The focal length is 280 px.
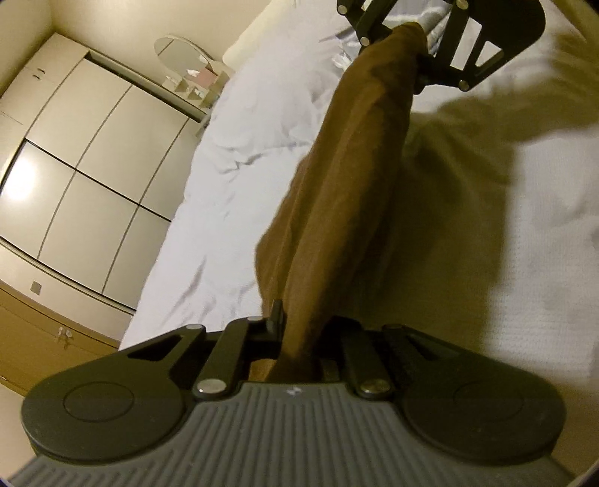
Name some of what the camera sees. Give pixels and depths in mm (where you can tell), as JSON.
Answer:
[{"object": "textured white blanket", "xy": [543, 262]}, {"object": "bed", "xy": [239, 157], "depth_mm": 701}]

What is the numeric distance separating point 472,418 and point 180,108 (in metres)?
3.358

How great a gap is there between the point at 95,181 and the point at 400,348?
286.7 cm

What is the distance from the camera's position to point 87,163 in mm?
2000

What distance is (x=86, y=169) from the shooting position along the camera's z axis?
2002 mm

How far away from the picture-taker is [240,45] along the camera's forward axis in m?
1.346

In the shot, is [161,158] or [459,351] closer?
[459,351]

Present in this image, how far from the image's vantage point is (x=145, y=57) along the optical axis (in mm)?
1959

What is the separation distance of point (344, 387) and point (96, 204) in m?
2.818

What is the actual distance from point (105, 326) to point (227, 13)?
8.911ft

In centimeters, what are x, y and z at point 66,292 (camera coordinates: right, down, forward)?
(-211.8, 44.7, 183.4)

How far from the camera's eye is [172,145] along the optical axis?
254.7cm

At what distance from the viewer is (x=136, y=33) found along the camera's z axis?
5.202ft

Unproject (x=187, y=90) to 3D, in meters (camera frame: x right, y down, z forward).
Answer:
(-1.140, -1.552, 2.355)

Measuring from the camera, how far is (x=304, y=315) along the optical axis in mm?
91

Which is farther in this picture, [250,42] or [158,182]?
[158,182]

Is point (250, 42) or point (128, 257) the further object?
point (128, 257)

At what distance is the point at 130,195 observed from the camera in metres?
2.291
